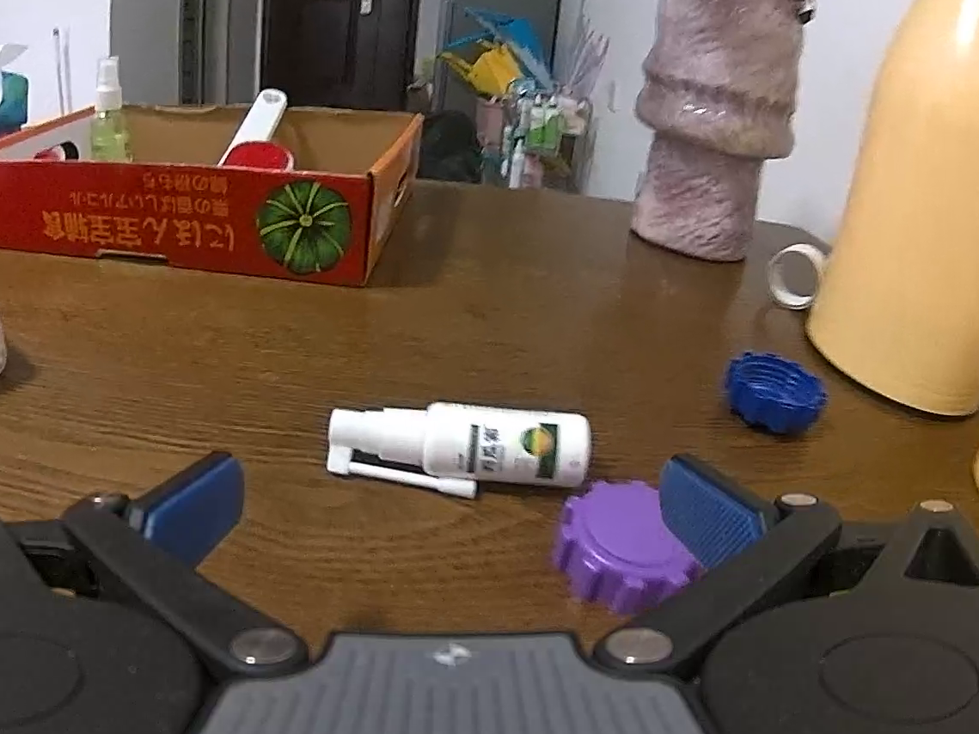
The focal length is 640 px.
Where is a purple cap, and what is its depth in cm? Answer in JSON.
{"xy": [616, 543], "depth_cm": 19.6}
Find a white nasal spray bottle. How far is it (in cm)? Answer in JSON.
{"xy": [466, 449], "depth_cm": 22.9}
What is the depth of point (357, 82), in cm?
454.6
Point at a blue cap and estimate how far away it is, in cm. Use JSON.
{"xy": [773, 393], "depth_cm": 29.0}
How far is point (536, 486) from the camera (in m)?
0.243
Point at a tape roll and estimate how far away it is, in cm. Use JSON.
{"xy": [797, 277], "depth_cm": 43.6}
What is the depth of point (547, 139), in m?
1.903
